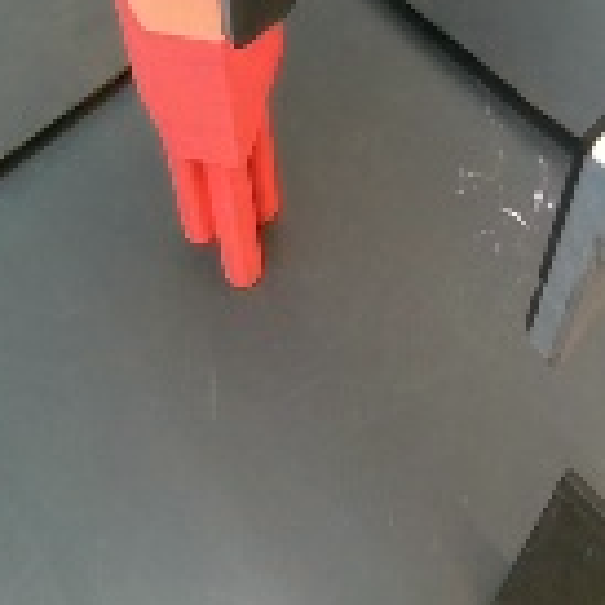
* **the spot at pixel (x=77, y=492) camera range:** 0.255 m
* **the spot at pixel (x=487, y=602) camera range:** 0.227 m
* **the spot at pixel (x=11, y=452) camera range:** 0.263 m
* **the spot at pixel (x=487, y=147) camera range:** 0.316 m
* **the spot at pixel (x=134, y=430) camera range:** 0.264 m
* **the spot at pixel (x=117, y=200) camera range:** 0.315 m
